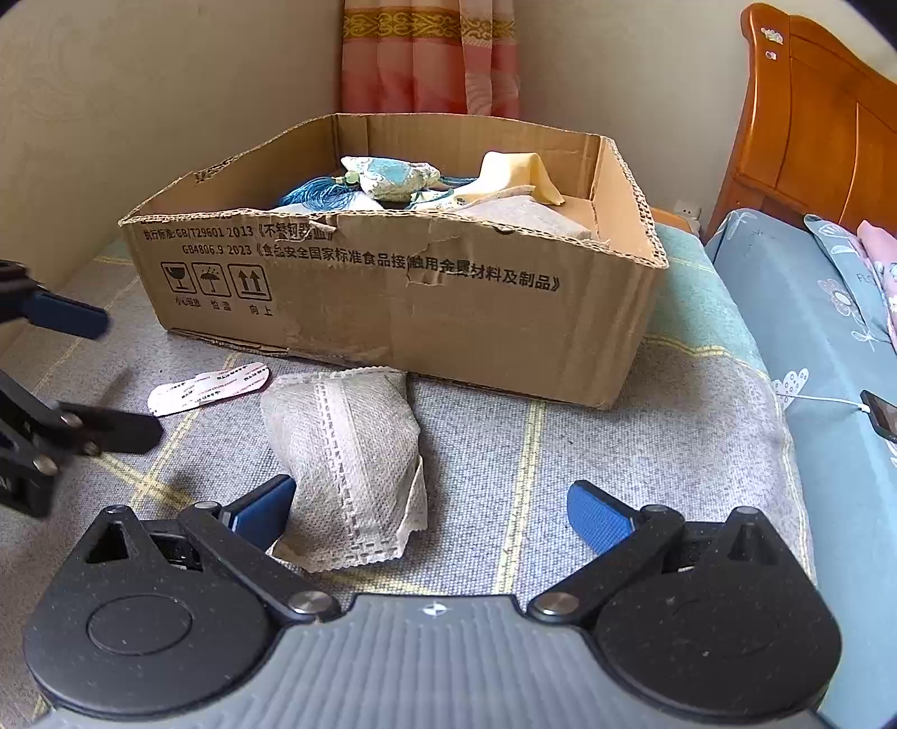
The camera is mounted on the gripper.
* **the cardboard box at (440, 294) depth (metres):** 0.151
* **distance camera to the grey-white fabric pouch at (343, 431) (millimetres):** 148
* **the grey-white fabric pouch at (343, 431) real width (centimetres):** 4.7
